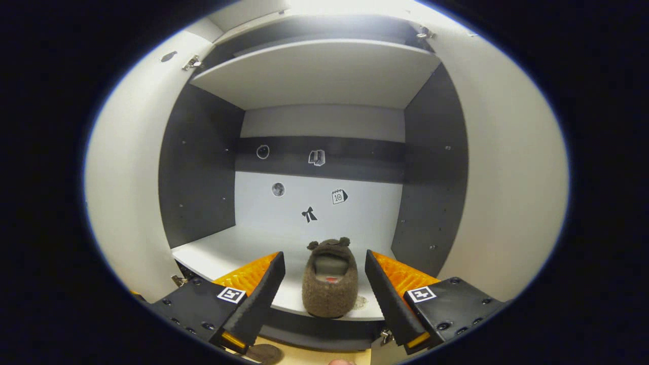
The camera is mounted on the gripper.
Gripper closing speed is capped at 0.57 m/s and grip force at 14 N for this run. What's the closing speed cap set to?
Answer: 0.57 m/s
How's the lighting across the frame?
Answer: The cabinet is well lit, brightest along the top edge, with black corners outside the fisheye circle.
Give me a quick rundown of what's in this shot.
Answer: A fisheye view into an open white and dark grey cabinet, with a fuzzy brown slipper-like item with small ears between two gripper fingers and a few black-and-white stickers on the back.
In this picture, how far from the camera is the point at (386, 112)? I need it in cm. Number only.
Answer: 37.1
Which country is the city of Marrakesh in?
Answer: Marrakesh is in Morocco.
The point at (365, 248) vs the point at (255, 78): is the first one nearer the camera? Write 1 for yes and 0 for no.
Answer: 0
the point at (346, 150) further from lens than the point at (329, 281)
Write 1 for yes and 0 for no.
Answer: 1
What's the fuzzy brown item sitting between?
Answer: It's between the two orange and black gripper fingers.
